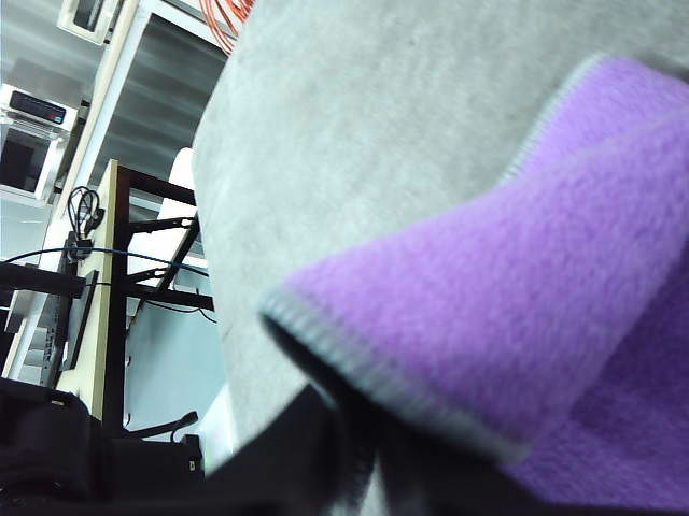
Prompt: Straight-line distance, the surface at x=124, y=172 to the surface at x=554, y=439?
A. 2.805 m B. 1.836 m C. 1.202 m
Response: C

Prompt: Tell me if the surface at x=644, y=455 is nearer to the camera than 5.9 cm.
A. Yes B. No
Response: B

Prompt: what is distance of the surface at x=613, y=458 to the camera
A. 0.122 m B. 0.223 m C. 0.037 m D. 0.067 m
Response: A

